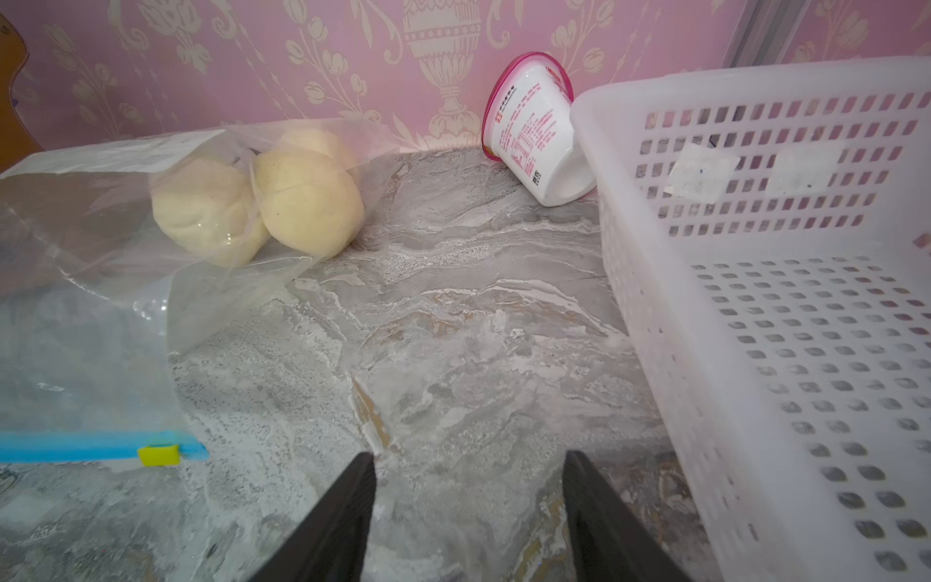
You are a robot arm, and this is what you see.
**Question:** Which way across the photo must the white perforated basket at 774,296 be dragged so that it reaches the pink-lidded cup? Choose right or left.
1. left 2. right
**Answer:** 1

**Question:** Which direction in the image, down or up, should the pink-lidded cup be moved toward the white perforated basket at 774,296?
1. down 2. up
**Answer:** 1

